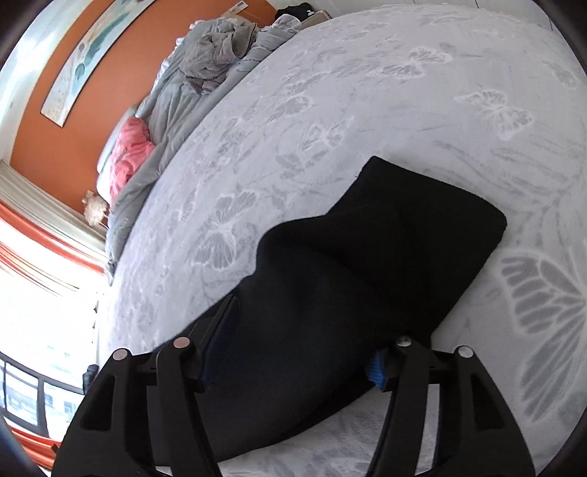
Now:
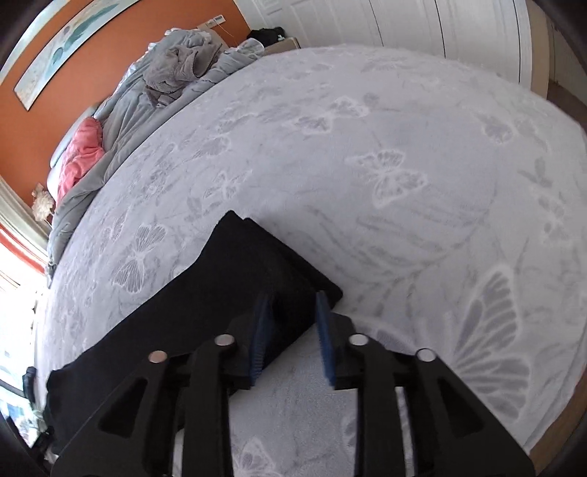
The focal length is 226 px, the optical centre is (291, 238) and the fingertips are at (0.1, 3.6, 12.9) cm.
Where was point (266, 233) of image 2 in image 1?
[410, 171]
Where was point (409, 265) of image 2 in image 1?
[549, 193]
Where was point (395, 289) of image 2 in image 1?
[546, 218]
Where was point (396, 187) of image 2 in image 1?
[512, 122]
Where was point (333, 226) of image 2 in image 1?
[471, 158]
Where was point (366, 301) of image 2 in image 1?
[527, 231]
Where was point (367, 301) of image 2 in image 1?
[527, 231]
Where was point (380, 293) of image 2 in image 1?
[536, 222]
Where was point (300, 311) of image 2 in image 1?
[473, 248]
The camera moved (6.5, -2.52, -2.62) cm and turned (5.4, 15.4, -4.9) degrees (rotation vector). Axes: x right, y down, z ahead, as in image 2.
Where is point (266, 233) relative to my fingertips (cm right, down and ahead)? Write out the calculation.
In image 1: (410, 171)
Lens distortion: too large to triangulate
Estimated depth ≈ 18.5 cm
Right of the camera = (x − centre x) × depth ÷ focal length = (266 − 291) × 18.5 ÷ 226 = -2.0 cm
Down from the camera = (y − centre y) × depth ÷ focal length = (233 − 238) × 18.5 ÷ 226 = -0.4 cm
From the fingertips = (right, down, depth) − fingertips = (-2.0, -0.4, 18.5) − (0.1, 3.6, 12.9) = (-2.1, -4.0, 5.6) cm
Between the fingers? no
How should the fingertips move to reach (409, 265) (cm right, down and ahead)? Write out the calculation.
In image 1: (549, 193)
Lens distortion: too large to triangulate
Estimated depth ≈ 13.8 cm
Right of the camera ≈ 8.0 cm
Down from the camera ≈ 1.8 cm
From the fingertips = (right, down, depth) − fingertips = (8.0, 1.8, 13.8) − (0.1, 3.6, 12.9) = (7.9, -1.8, 0.9) cm
Between the fingers? no
